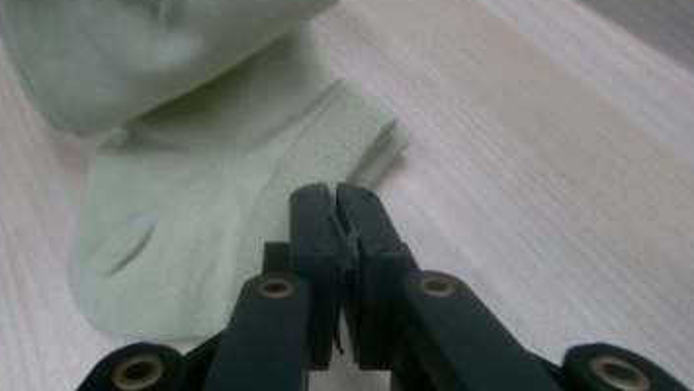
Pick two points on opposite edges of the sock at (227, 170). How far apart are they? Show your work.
Physical size ≈ 9.8 cm
Edges: (85, 311), (328, 71)
Size in pixels = √((328 - 85)² + (311 - 71)²) = 342 px
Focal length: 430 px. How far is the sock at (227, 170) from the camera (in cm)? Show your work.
Depth = focal length × physical size / size in pixels = 430 × 9.8 / 342 = 12.3 cm
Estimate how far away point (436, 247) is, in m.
0.115
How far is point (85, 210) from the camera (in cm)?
13.0
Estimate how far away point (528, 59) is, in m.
0.133
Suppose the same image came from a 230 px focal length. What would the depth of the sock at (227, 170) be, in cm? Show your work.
Depth = focal length × physical size / size in pixels = 230 × 9.8 / 342 = 6.6 cm
